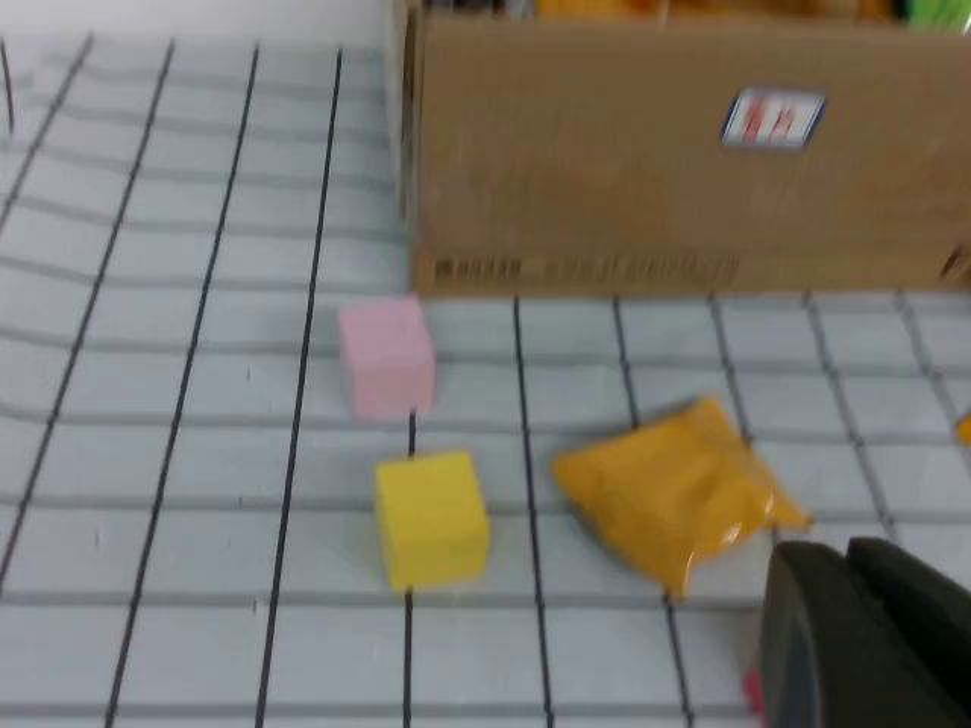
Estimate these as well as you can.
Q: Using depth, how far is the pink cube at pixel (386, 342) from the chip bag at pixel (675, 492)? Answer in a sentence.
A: Going straight from the pink cube at pixel (386, 342) to the chip bag at pixel (675, 492) covers 12.8 cm.
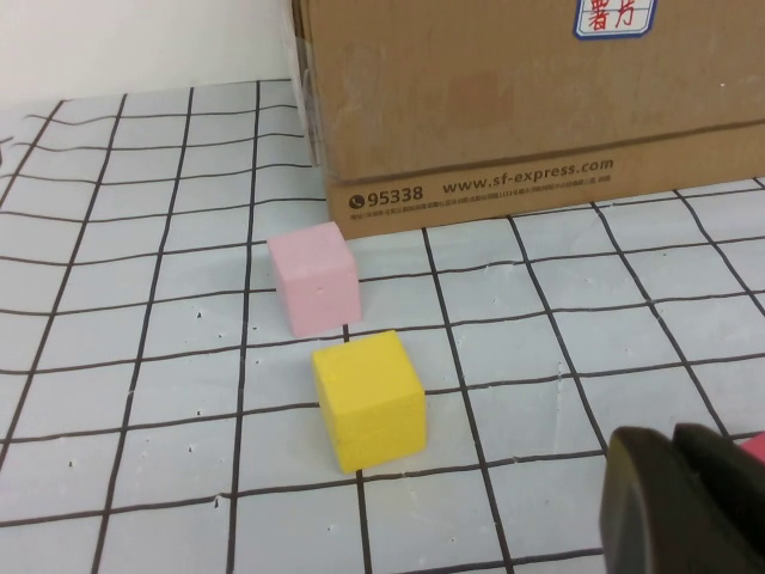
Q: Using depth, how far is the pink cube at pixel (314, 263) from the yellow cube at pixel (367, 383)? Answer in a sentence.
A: Going straight from the pink cube at pixel (314, 263) to the yellow cube at pixel (367, 383) covers 7.8 cm.
